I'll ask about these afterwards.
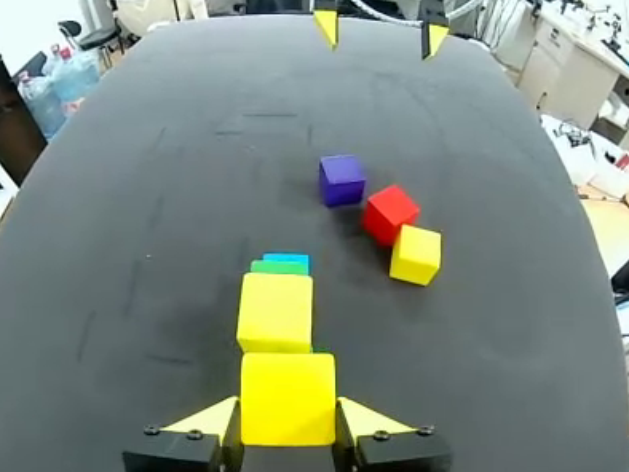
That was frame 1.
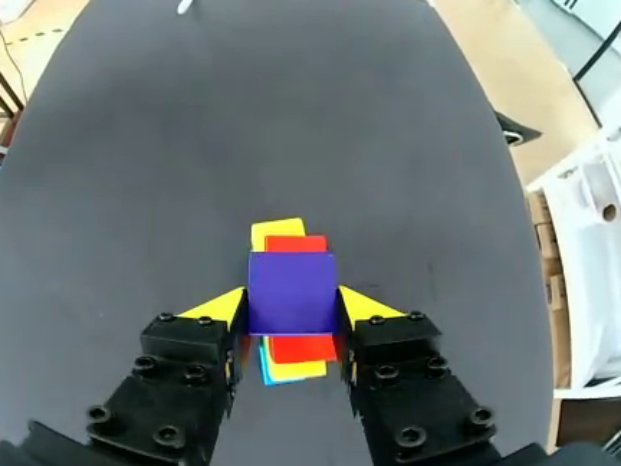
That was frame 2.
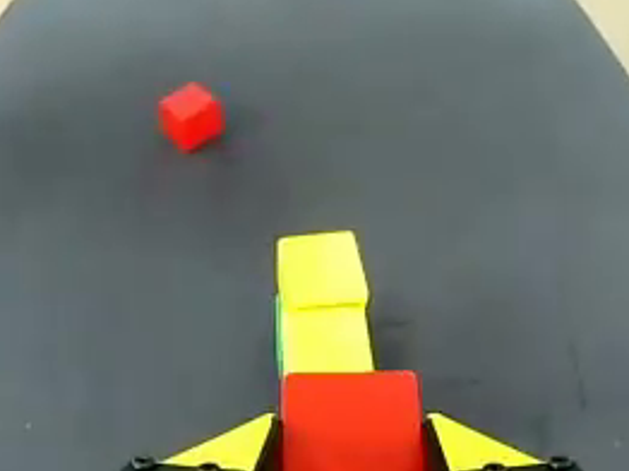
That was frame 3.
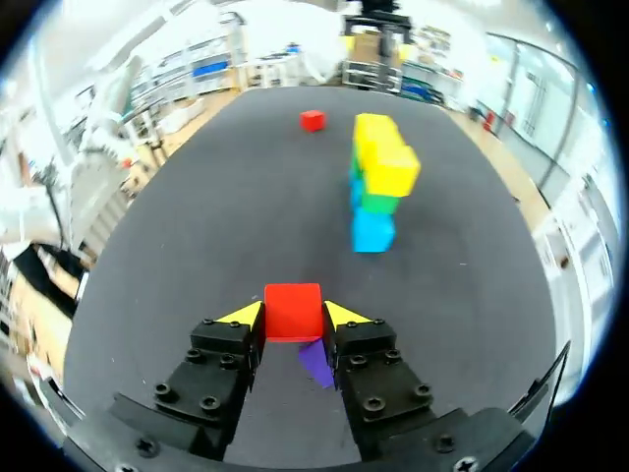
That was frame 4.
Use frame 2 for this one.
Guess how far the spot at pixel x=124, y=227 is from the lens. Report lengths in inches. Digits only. 9.5
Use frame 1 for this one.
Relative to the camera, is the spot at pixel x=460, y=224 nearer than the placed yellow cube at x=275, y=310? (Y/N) N
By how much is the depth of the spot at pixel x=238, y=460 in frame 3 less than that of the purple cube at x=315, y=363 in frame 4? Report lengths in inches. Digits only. 0.9
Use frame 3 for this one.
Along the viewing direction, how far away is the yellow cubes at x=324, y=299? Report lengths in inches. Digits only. 7.1
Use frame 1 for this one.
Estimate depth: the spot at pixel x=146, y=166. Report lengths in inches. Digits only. 12.1
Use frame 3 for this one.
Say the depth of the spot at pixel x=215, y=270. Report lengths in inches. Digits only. 11.4
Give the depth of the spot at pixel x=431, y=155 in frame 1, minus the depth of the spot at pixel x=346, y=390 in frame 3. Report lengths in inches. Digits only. 8.4
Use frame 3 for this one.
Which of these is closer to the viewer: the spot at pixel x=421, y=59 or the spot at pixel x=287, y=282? spot at pixel x=287, y=282
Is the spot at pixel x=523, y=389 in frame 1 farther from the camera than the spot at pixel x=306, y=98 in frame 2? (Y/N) N
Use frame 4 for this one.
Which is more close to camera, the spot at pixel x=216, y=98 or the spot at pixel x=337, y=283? spot at pixel x=337, y=283
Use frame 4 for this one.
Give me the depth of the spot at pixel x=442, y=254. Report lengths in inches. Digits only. 7.2
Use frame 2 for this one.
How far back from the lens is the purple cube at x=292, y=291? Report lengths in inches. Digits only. 5.1
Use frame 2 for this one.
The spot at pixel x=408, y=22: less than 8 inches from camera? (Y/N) N
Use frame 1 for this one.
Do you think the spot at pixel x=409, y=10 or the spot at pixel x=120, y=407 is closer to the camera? spot at pixel x=120, y=407
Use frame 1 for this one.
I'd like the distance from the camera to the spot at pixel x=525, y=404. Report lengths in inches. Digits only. 7.7
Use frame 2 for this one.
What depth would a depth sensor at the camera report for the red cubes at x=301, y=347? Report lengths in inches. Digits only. 5.8
